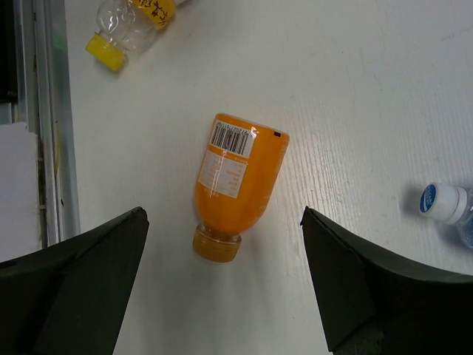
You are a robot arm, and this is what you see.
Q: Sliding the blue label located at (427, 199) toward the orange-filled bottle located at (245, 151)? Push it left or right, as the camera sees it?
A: left
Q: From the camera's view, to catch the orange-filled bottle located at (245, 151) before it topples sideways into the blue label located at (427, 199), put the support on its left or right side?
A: right
